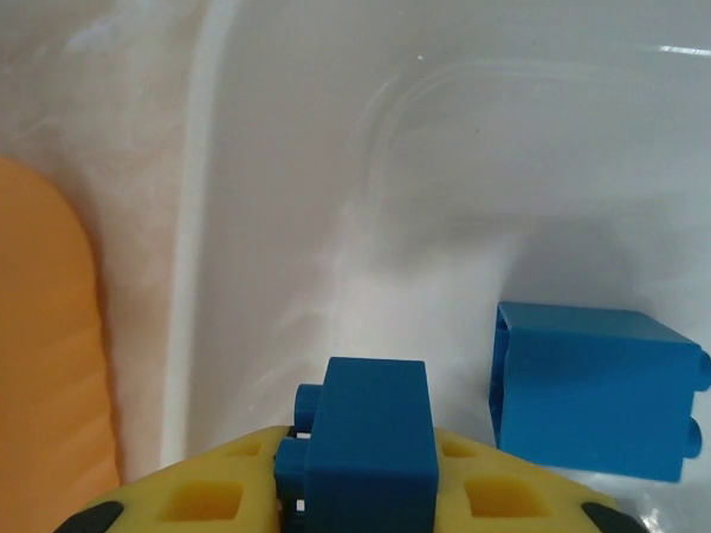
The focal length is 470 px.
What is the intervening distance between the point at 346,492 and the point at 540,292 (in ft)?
0.29

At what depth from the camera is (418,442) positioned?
0.07m

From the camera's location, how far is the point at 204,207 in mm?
153

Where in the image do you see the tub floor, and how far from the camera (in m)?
(446,166), 0.131 m

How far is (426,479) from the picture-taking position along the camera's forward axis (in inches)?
2.45

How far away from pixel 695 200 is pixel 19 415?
18.6cm

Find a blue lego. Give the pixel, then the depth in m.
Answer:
(369, 456), 0.065 m

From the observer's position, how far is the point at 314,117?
0.463ft

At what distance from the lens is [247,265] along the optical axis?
152 millimetres

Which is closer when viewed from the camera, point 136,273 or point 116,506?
point 116,506

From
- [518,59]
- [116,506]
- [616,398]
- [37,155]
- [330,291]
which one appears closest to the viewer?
[116,506]

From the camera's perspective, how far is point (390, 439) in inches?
2.70

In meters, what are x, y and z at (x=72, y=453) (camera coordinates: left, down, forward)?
(0.088, 0.058, 0.141)

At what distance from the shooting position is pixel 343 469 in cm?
6.3

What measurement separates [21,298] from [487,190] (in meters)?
0.13

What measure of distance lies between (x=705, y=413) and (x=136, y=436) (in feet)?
0.60

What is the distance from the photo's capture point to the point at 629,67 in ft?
0.38

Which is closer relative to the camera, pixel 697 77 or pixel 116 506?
pixel 116 506

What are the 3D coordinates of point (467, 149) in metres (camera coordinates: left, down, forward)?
(-0.031, -0.032, 0.129)
